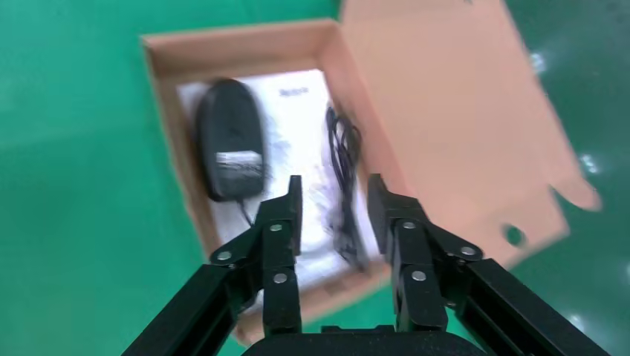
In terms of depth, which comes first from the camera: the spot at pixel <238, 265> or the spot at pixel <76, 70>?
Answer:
the spot at pixel <238, 265>
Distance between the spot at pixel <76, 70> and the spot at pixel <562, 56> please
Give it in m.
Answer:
0.703 m
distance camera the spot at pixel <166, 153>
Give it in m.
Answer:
0.279 m
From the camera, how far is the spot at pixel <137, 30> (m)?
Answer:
0.299 m
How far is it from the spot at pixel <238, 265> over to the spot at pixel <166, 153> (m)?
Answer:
0.205 m
